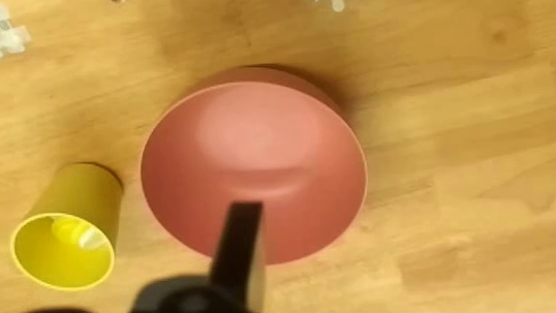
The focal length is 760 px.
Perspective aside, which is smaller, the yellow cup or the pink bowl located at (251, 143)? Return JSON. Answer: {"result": "yellow cup"}
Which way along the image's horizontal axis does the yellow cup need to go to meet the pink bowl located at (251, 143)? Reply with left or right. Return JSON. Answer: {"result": "right"}
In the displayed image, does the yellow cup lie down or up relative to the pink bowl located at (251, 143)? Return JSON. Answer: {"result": "down"}
